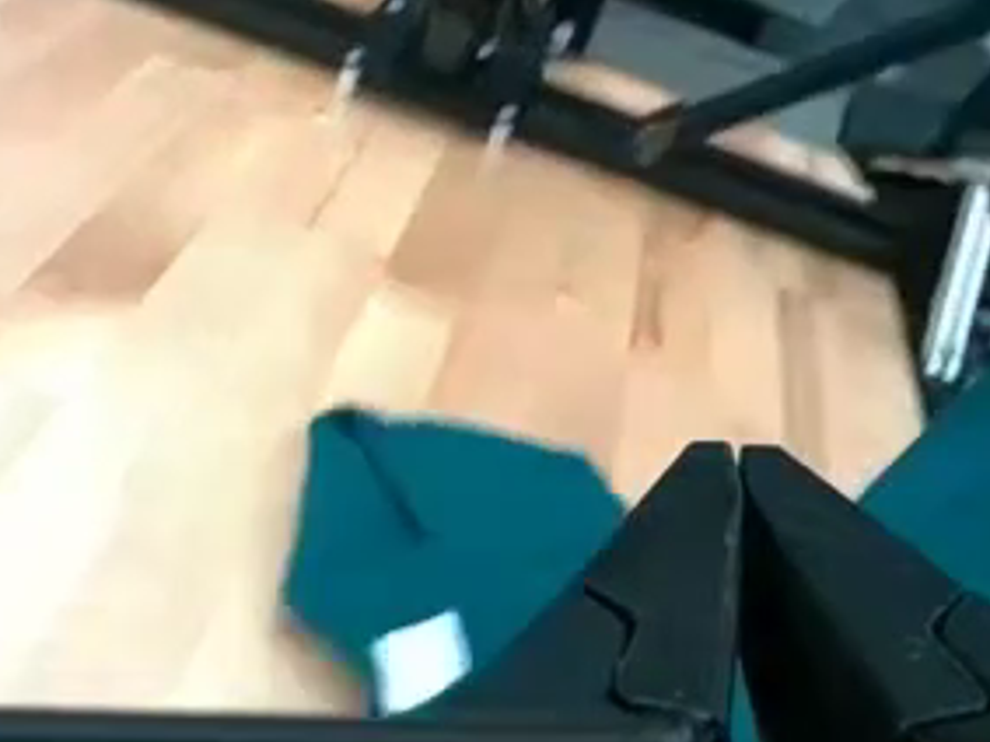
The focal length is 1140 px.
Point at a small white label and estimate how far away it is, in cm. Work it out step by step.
Position in the image: (421, 656)
Edges: (381, 676), (467, 647)
Size in the image = √((467 − 381)² + (676 − 647)²) = 91 px
True size ≈ 3.5 cm
Distance from the camera = focal length × true size / size in the image = 1140 × 3.5 / 91 = 43.8 cm
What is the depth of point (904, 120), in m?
0.435
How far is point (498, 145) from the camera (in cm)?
78.3
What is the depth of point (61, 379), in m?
0.475
